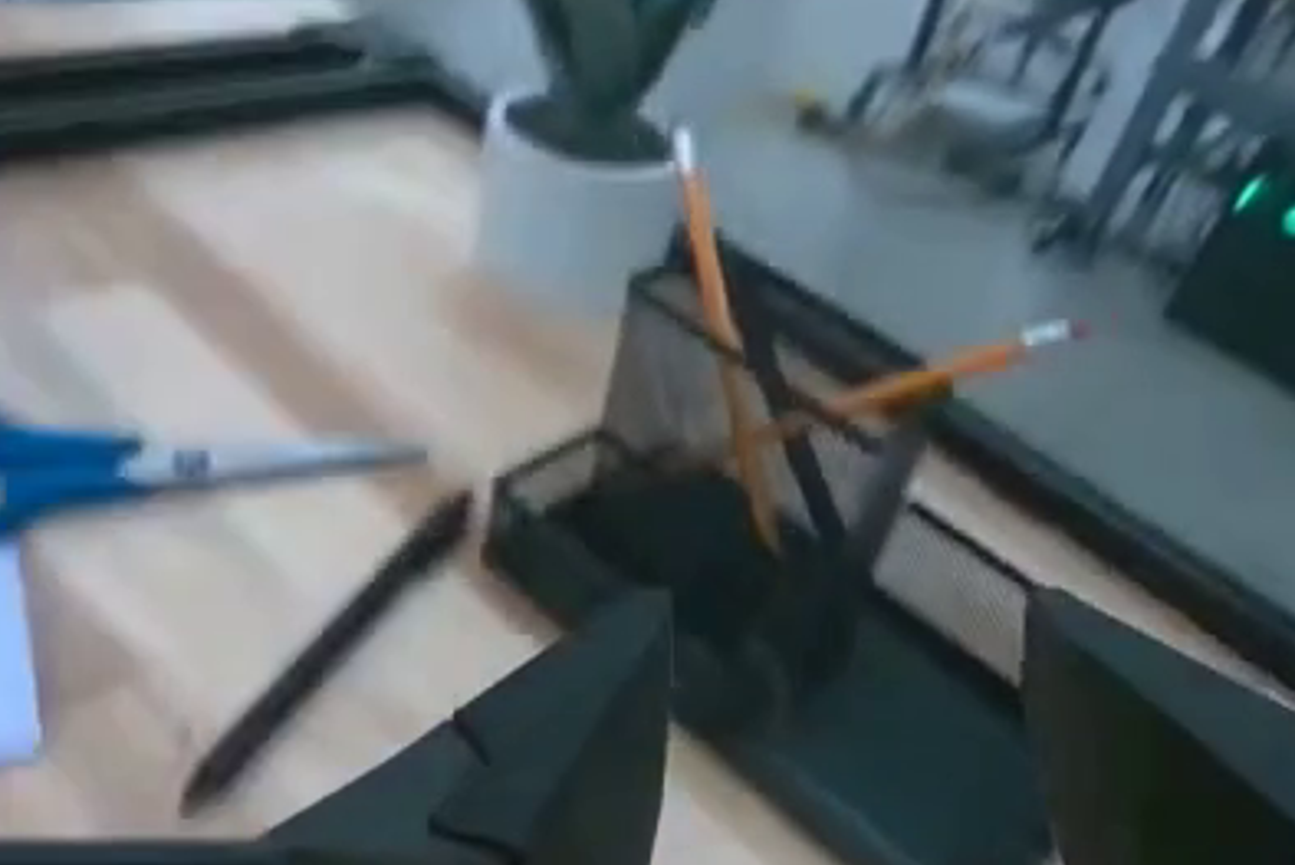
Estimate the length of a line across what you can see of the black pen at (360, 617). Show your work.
Real size ~ 13.9 cm
Endpoints: (181, 810), (471, 500)
Size in the image = sqrt((471 - 181)**2 + (810 - 500)**2) = 424 px
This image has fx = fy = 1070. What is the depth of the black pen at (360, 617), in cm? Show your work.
Depth = focal length * real size / size in the image = 1070 * 13.9 / 424 = 35.1 cm
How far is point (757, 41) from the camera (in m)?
3.452
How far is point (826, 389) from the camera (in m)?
0.362
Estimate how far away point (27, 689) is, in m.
0.288
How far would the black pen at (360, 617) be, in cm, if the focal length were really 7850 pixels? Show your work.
Depth = focal length * real size / size in the image = 7850 * 13.9 / 424 = 257.3 cm
